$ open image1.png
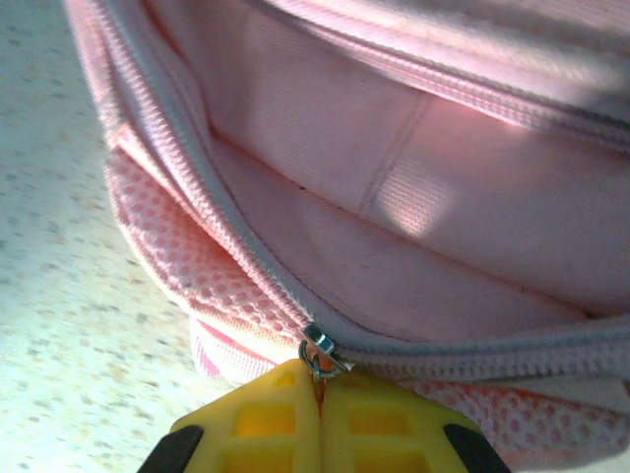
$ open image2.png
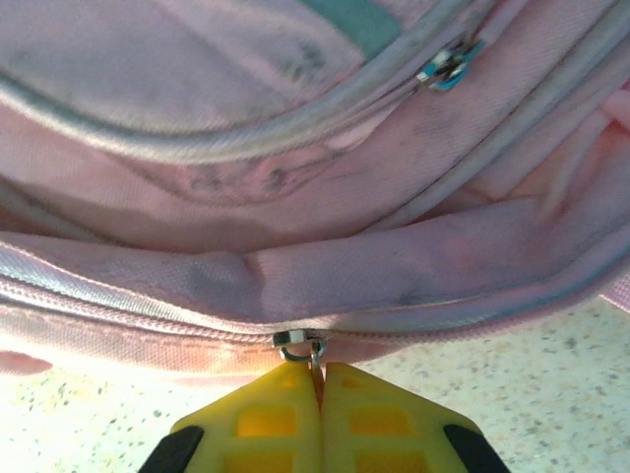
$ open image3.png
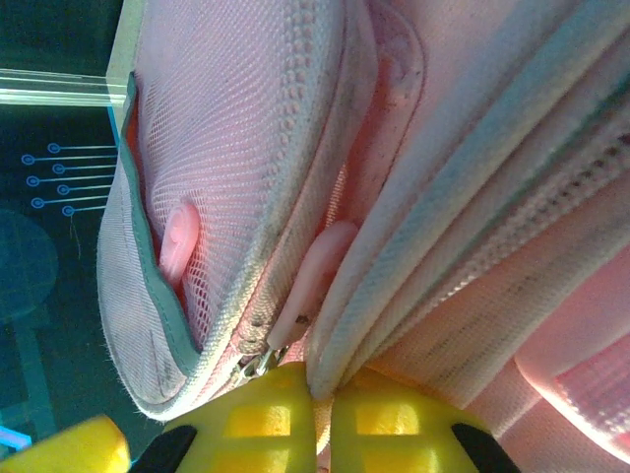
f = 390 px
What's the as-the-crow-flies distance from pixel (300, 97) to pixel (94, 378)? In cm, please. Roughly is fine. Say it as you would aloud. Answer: seventy centimetres
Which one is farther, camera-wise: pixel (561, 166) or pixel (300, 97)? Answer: pixel (300, 97)
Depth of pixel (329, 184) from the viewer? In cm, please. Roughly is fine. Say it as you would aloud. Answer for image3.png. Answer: eight centimetres
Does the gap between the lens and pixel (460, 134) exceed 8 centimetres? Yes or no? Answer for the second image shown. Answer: yes
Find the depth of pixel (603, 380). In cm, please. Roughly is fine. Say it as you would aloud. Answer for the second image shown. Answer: fifteen centimetres
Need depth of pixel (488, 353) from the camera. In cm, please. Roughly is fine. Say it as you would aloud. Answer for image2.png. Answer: sixteen centimetres
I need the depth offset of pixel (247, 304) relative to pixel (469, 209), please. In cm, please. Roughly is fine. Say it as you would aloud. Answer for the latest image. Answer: three centimetres
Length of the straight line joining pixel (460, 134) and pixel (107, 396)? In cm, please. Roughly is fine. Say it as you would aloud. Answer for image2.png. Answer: nineteen centimetres
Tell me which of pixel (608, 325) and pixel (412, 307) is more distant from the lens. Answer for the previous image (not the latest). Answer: pixel (608, 325)
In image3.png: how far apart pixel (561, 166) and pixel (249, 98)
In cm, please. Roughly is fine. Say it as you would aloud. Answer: seven centimetres
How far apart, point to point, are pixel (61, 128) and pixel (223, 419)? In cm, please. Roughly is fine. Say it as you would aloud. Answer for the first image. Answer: fifteen centimetres
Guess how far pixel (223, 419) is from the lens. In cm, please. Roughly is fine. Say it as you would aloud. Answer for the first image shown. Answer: seven centimetres
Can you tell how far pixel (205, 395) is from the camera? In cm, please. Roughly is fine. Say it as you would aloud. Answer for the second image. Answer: seventeen centimetres
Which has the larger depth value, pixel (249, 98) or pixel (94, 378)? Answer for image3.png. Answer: pixel (94, 378)
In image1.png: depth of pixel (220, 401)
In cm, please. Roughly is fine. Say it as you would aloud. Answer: seven centimetres
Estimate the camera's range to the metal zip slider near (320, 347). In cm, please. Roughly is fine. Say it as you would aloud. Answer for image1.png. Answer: nine centimetres
